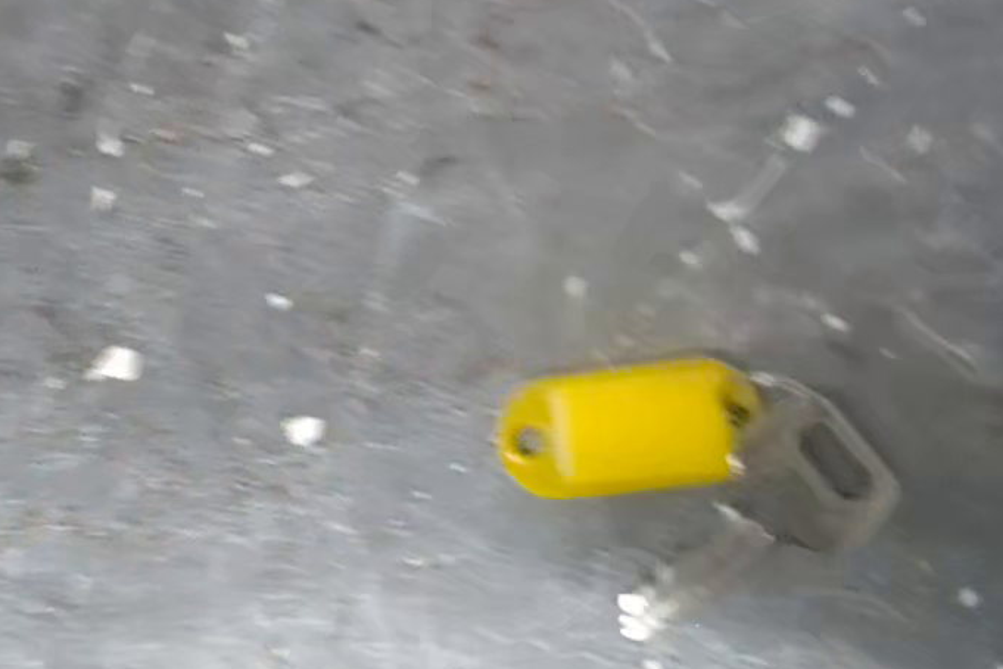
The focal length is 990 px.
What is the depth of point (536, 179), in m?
0.202
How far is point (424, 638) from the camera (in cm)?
20.5
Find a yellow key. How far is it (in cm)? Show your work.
Pixel: (631, 429)
Opposite edges: (496, 442), (754, 415)
Apparent size = √((754 - 496)² + (442 - 415)²) = 259 px
Actual size ≈ 4.9 cm
Distance from the camera = focal length × actual size / apparent size = 990 × 4.9 / 259 = 18.7 cm
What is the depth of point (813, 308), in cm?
18.0
